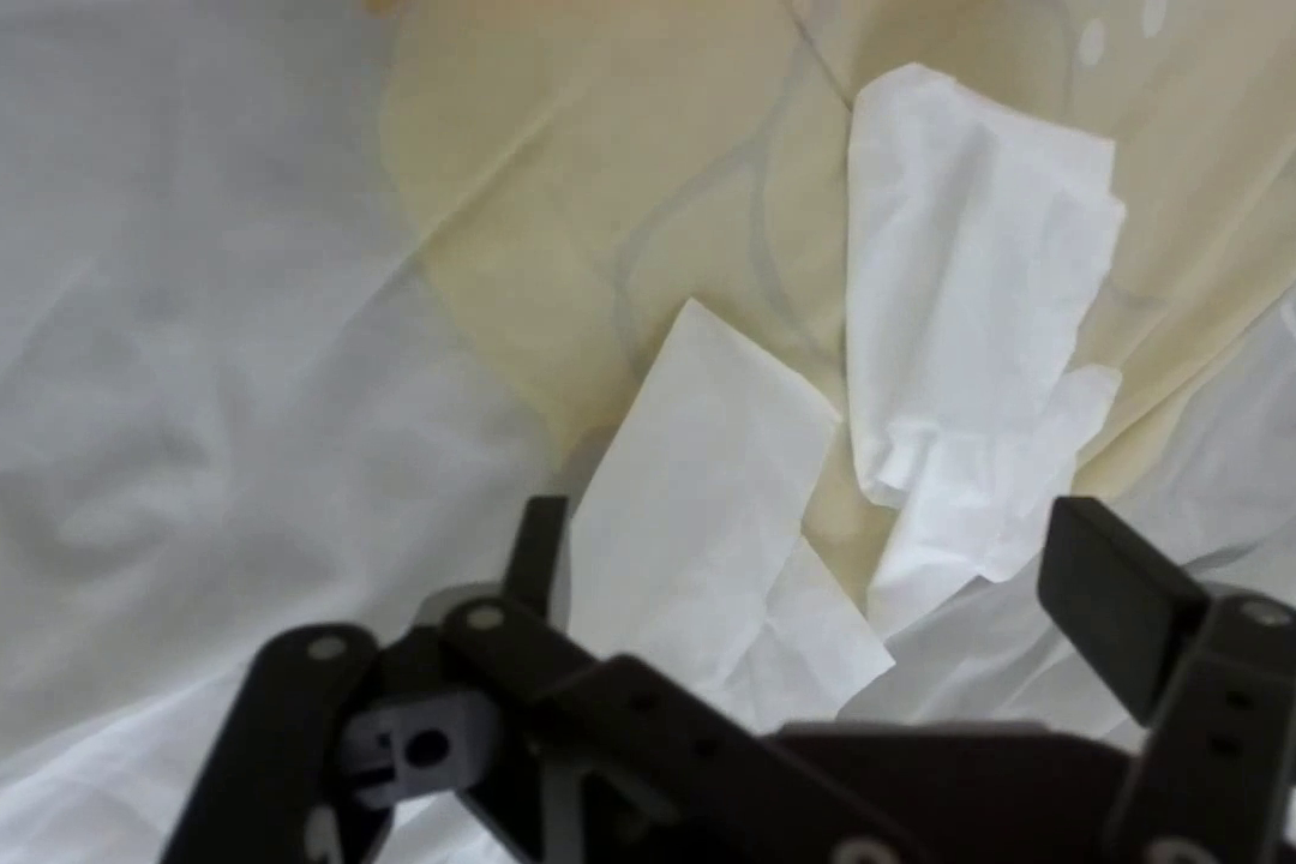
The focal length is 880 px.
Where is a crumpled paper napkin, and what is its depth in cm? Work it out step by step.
Location: (972, 301)
Endpoints: (980, 575), (988, 100)
Apparent size = sqrt((988 - 980)**2 + (575 - 100)**2) = 475 px
Actual size ~ 13.7 cm
Distance from the camera = focal length * actual size / apparent size = 880 * 13.7 / 475 = 25.4 cm
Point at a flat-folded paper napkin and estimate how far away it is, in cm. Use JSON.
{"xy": [702, 491], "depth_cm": 23.6}
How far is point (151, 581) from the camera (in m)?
0.193
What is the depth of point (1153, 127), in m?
0.292
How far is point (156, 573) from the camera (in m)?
0.193
